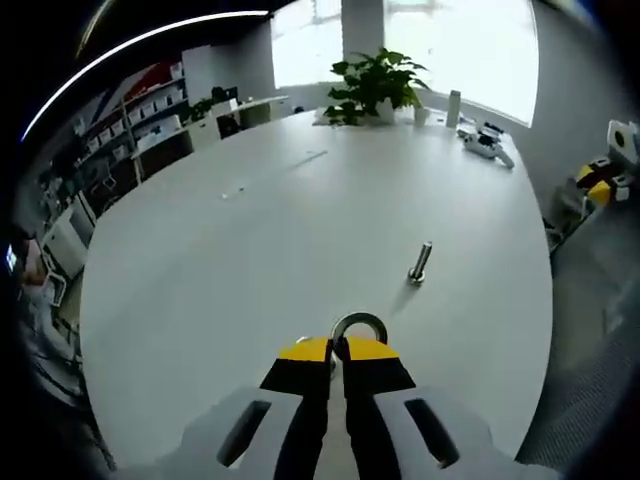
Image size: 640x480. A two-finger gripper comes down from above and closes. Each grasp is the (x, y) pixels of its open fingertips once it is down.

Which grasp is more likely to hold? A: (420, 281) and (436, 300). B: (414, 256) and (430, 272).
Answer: B

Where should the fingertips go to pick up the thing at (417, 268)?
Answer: [[410, 262], [430, 266]]

